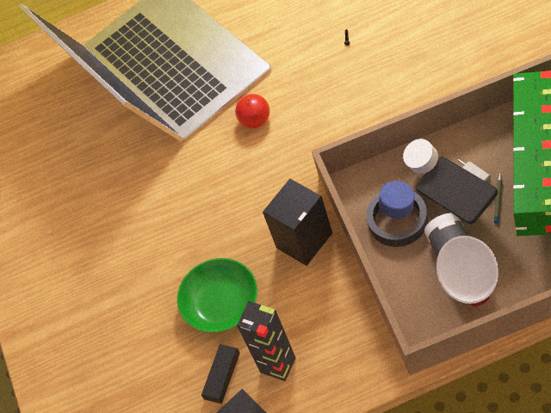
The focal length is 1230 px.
deeper of the cap located at [420, 156] and point [514, 369]	point [514, 369]
est. distance the laptop located at [166, 63] to the cap located at [420, 156]	2 ft
the laptop located at [166, 63] depth estimate	7 ft
